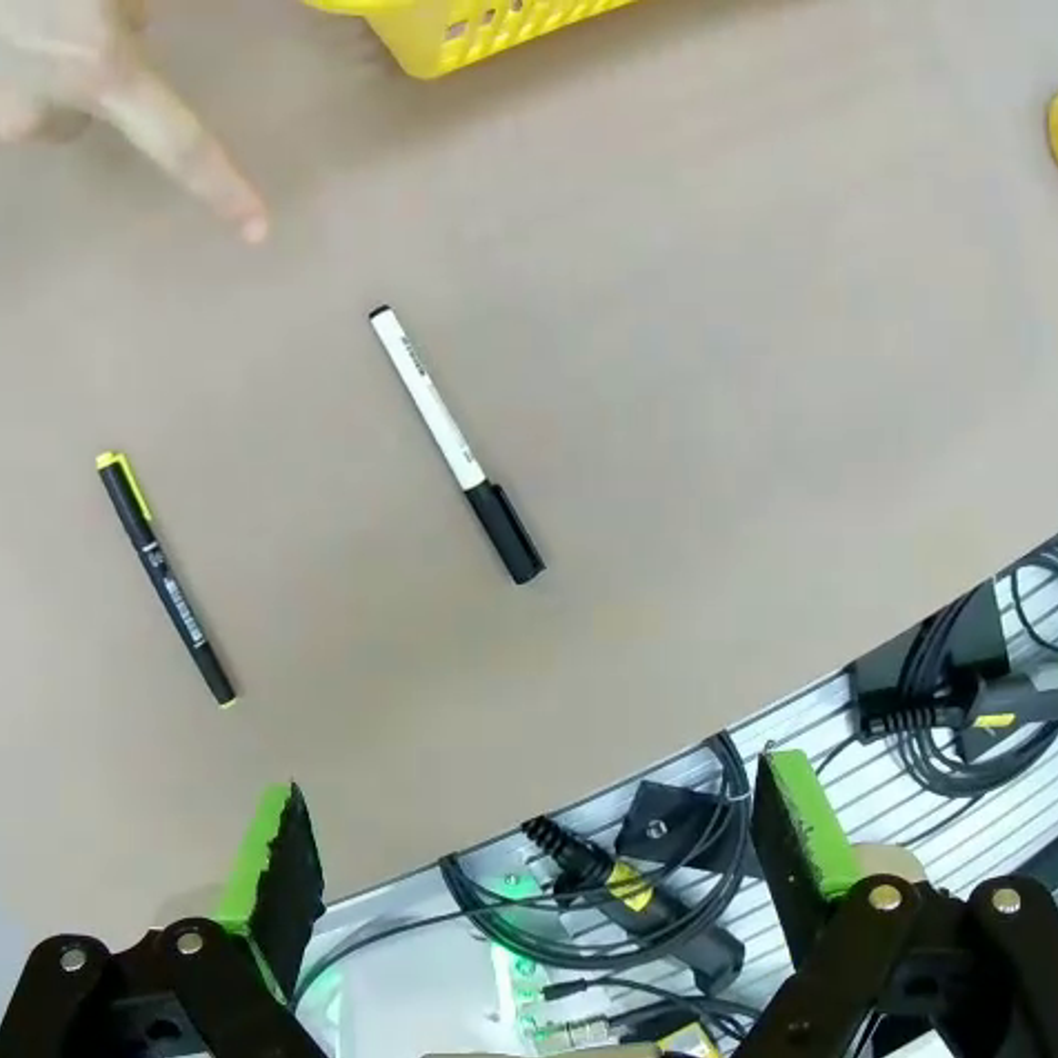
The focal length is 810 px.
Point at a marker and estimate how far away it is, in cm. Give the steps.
Position in the image: (490, 501)
Edge pixels: (379, 307), (531, 576)
Apparent size = √((531 − 379)² + (576 − 307)²) = 309 px
True size ≈ 13.6 cm
Distance = focal length × true size ÷ apparent size = 810 × 13.6 ÷ 309 = 35.7 cm
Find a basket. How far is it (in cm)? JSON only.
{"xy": [434, 38], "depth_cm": 25.3}
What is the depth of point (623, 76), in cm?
31.8
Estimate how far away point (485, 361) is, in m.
0.347
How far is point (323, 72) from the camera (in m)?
0.311
